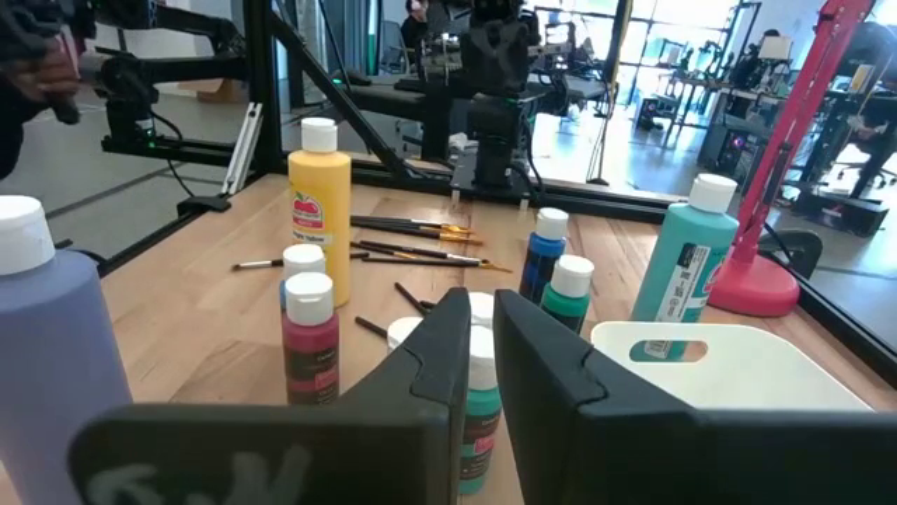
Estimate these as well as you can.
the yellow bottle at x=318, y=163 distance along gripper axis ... 25.7 centimetres.
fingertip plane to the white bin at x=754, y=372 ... 16.6 centimetres.
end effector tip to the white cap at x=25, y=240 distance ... 17.8 centimetres.
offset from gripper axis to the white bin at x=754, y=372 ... Right by 20.1 centimetres, down by 12.9 centimetres.
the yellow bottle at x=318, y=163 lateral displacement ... Left by 10.9 centimetres.
